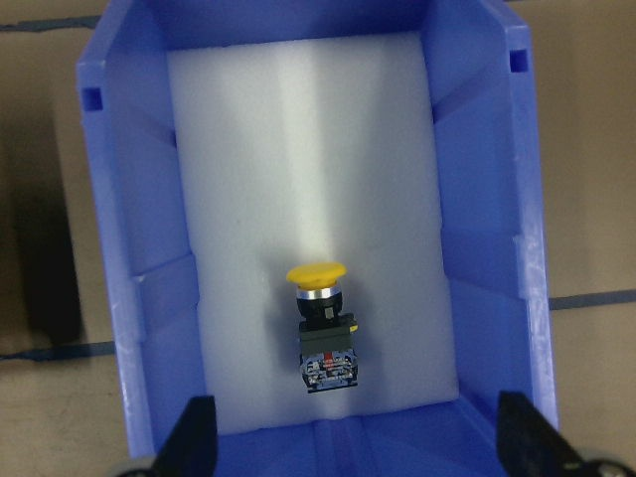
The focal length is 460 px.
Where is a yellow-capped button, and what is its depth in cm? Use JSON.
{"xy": [321, 275], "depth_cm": 28.2}
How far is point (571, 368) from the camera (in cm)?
35.4
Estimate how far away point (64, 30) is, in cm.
32.8
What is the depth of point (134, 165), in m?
0.223
